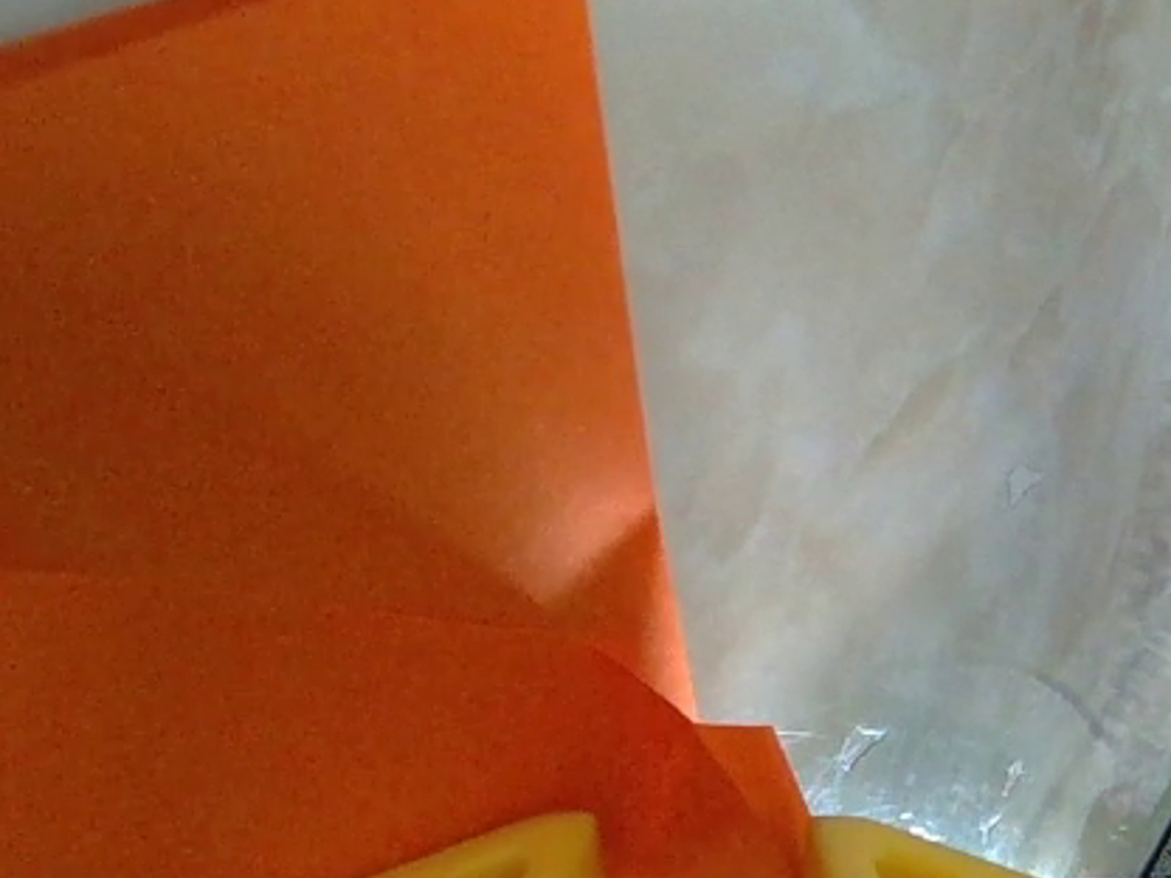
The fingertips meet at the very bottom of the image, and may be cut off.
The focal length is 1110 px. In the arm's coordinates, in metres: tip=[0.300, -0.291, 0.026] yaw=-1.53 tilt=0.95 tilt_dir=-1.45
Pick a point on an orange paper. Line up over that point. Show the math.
Orange paper: at (243, 583)
Going straight down, the gripper lands at: (700, 869)
Error right in the picture ~ -0.030 m
Error up in the picture ~ 0.036 m
Picture right, in the arm's axes = (cos(yaw), sin(yaw)) = (cos(-1.53), sin(-1.53)) = (0.041, -0.999)
Picture up, in the arm's axes = (-sin(yaw), cos(yaw)) = (0.999, 0.041)
Move = error right * picture right + error up * picture up = -0.030 * (0.041, -0.999) + 0.036 * (0.999, 0.041) = (0.035, 0.031) m
Goal = tip + move = (0.300, -0.291) + (0.035, 0.031) = (0.335, -0.260) m
Length of the move = sqrt(0.035**2 + 0.031**2) = 0.047 m
Lined up before moving (within 0.02 m)? 0.047 >= 0.02, so no
